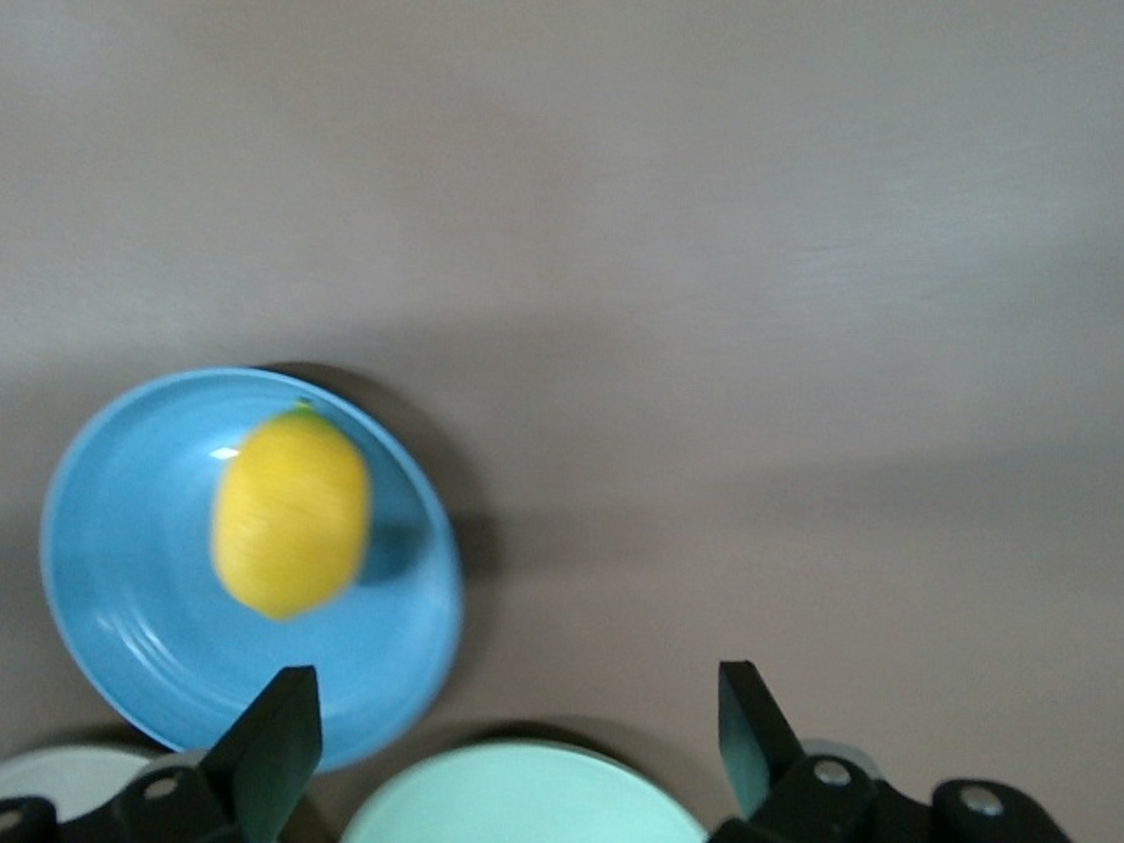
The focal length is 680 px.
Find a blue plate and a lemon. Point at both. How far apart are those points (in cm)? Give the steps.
Blue plate: pixel (178, 654), depth ~ 33.8 cm
Lemon: pixel (290, 525), depth ~ 26.8 cm
Difference across the image ~ 11.4 cm
Depth difference = 33.8 - 26.8 = 7.0 cm
Distance = sqrt(difference across the image**2 + depth difference**2) = sqrt(11.4**2 + 7.0**2) = 13.4 cm
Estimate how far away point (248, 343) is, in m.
0.317
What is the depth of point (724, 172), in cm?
28.4
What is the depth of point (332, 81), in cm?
29.1
